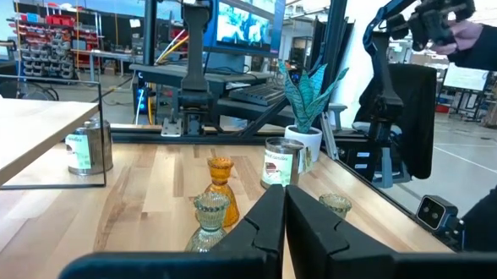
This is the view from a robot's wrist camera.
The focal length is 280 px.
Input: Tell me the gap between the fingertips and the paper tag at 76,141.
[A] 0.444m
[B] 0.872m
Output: [A]
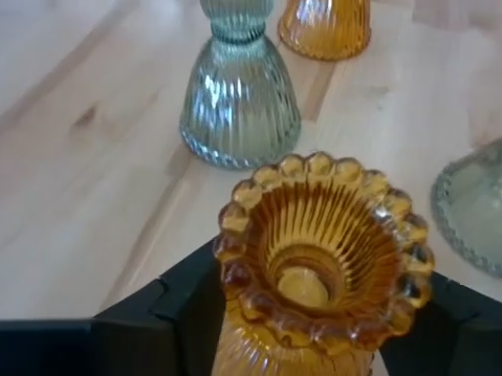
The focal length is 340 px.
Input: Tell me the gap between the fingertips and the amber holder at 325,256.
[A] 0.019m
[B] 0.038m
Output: [A]
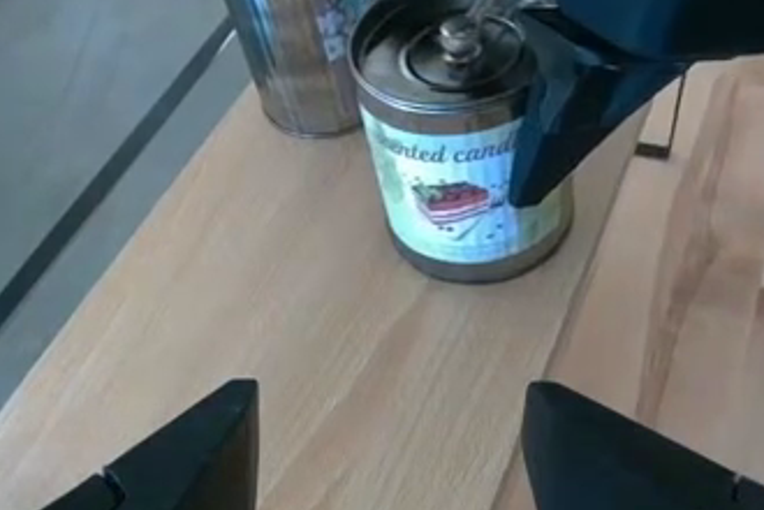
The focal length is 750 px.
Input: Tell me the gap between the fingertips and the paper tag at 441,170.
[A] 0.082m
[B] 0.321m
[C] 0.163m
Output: [C]
